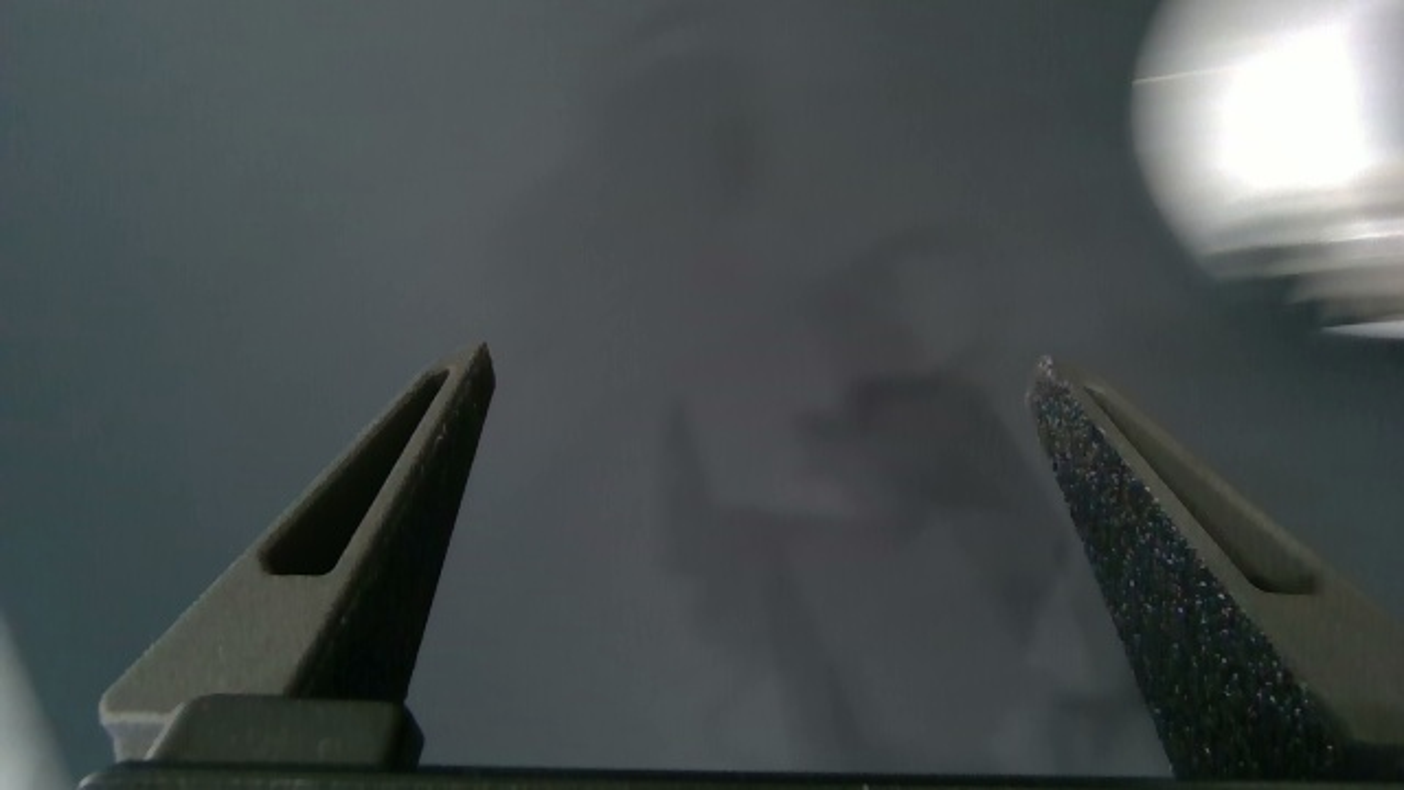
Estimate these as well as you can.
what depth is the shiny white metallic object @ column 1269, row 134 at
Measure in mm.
204 mm

